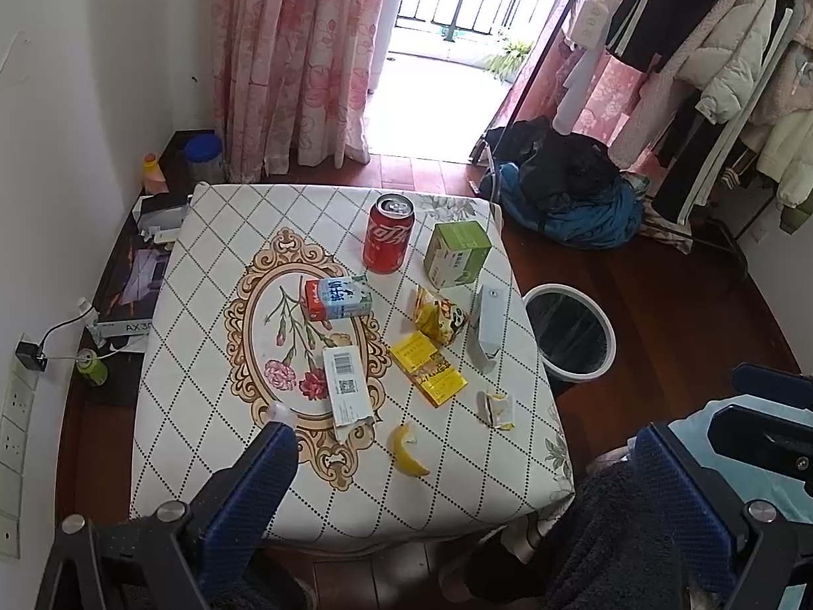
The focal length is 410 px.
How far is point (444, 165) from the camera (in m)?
1.60
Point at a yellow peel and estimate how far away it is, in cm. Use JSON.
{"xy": [400, 436], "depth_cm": 44.3}
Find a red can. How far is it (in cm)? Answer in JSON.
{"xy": [389, 230], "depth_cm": 53.7}
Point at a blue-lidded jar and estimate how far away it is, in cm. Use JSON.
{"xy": [201, 149], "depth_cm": 102.0}
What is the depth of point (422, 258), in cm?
65.3
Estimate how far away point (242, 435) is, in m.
0.41
